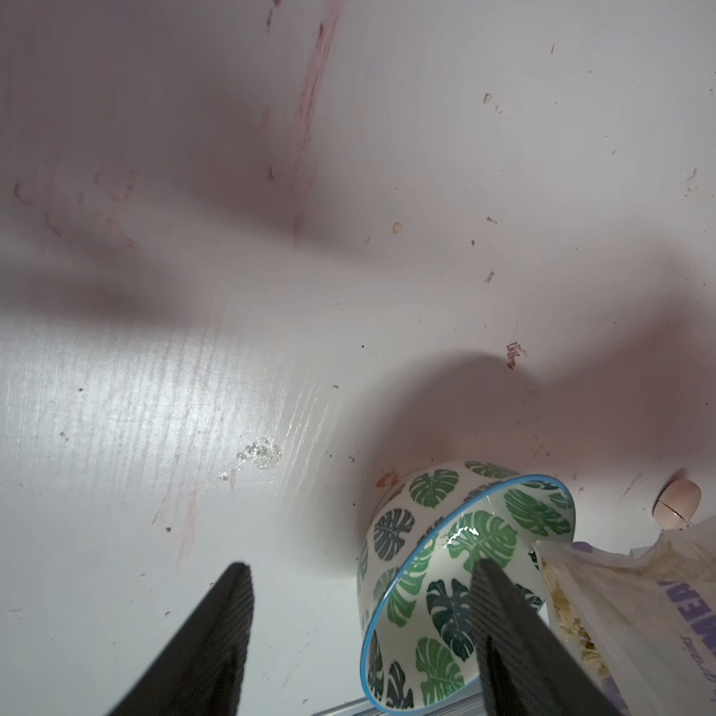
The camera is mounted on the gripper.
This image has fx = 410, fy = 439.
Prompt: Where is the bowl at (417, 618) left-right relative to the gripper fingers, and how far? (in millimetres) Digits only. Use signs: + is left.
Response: -30

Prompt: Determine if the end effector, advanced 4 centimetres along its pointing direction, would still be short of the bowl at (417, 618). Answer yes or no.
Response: Yes.

